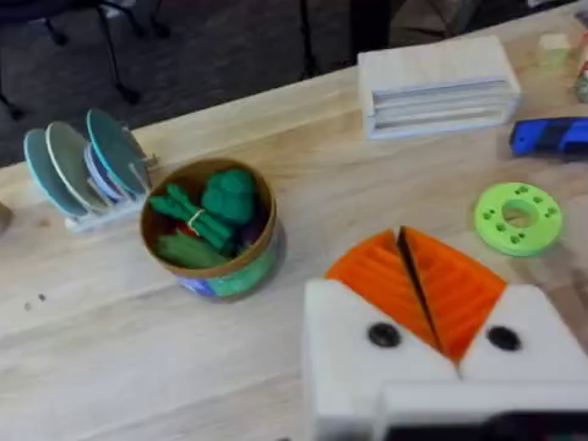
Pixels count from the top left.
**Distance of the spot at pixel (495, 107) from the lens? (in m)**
~0.576m

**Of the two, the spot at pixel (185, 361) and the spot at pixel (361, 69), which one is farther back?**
The spot at pixel (361, 69)

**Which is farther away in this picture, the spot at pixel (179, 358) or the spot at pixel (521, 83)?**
The spot at pixel (521, 83)

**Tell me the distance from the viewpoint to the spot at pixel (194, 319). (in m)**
~0.495m

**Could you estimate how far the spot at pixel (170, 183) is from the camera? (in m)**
~0.482m

